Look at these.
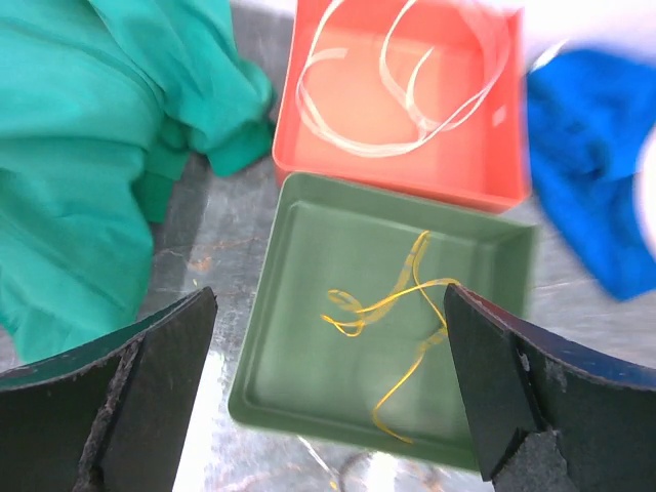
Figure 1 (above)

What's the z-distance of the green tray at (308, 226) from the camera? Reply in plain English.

Close to 35.0 cm.

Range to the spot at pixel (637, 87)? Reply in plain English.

About 38.6 cm from the camera.

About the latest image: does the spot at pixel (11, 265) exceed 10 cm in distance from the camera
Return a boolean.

True

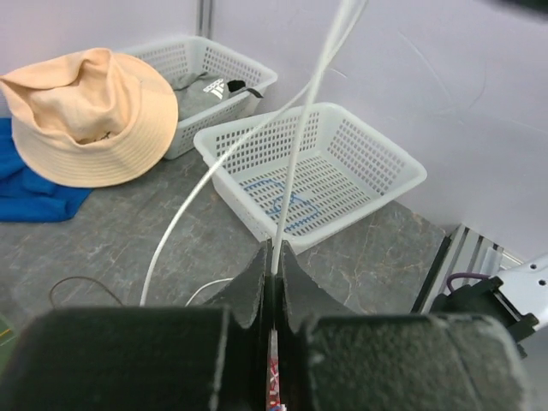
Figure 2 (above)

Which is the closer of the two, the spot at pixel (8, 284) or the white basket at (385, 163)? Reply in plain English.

It looks like the spot at pixel (8, 284) is nearer.

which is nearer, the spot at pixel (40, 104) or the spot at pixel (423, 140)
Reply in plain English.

It looks like the spot at pixel (40, 104) is nearer.

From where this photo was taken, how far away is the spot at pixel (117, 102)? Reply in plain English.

Approximately 48.0 cm.

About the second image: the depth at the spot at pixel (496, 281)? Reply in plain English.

About 36.5 cm.

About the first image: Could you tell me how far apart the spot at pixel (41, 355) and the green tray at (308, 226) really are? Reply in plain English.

Roughly 21.1 cm in a straight line.

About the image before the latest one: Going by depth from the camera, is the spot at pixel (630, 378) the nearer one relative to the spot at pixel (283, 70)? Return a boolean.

True

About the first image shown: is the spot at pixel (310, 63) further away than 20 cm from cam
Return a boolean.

True

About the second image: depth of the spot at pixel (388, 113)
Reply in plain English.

Roughly 65.7 cm from the viewpoint.

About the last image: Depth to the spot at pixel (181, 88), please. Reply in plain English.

It's about 65.5 cm away.

